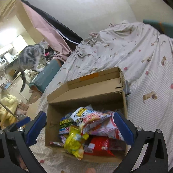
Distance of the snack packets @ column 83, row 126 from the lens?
18.3 centimeters

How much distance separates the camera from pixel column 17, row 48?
195.1 centimeters

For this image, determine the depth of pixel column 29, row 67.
50.4 centimeters

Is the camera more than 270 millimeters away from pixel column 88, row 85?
Yes

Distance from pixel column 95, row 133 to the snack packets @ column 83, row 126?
4.6 centimeters

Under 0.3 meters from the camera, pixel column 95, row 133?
Yes

